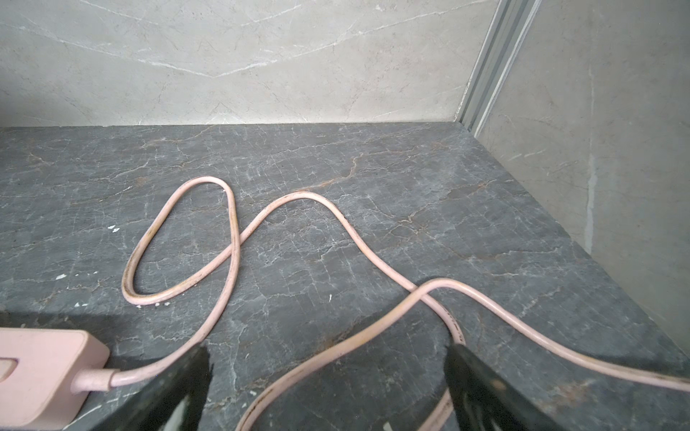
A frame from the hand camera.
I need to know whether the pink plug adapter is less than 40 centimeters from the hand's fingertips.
Yes

